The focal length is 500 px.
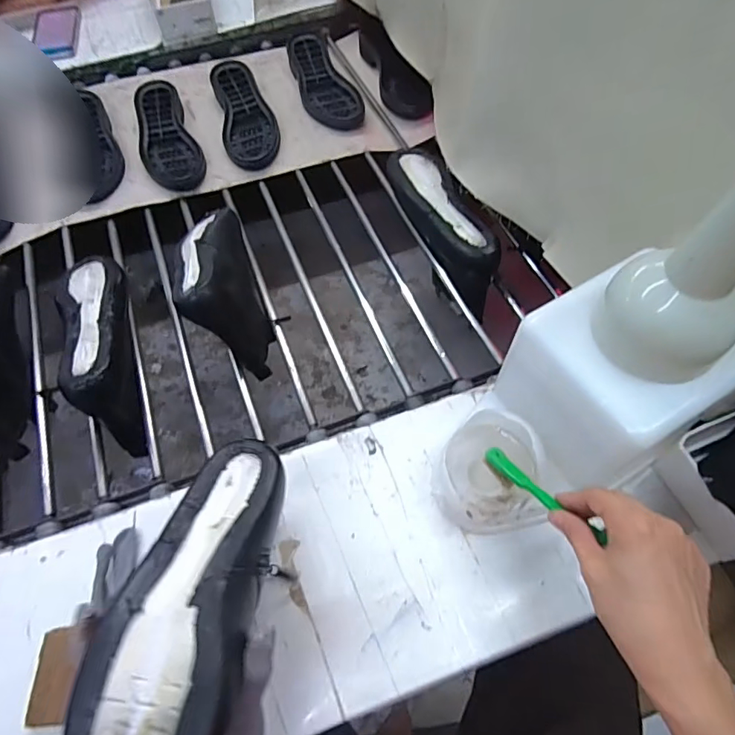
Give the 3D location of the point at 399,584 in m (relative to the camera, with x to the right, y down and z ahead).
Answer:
(0.028, 0.193, 0.442)

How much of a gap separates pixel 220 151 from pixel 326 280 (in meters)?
0.267

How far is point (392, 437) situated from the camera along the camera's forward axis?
1.682 ft

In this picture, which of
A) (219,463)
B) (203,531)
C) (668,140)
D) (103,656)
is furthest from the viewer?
(668,140)

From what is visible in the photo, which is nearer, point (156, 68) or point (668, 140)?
point (668, 140)

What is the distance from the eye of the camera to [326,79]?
0.864 metres

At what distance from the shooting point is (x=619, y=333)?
361 millimetres

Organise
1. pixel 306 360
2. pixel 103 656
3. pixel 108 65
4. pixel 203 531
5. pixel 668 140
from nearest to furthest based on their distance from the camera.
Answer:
pixel 103 656, pixel 203 531, pixel 668 140, pixel 306 360, pixel 108 65

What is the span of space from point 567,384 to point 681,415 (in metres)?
0.077

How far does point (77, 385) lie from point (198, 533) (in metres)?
0.265

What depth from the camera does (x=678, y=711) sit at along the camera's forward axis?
0.278 metres

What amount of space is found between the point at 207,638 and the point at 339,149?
0.727 m

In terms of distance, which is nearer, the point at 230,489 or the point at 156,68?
the point at 230,489

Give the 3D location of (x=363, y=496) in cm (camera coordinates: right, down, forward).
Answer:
(-0.4, 12.5, 48.3)

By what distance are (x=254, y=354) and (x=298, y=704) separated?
353 mm

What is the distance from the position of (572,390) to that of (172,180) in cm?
67.3

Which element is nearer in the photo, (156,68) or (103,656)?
(103,656)

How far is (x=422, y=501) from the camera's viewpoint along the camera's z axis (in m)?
0.478

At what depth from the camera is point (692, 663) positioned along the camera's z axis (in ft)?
0.923

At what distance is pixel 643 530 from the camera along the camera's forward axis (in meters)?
0.308

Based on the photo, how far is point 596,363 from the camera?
37.3 centimetres

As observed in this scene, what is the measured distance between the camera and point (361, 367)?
77.9cm

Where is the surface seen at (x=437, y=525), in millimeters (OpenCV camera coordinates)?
(65, 148, 466)
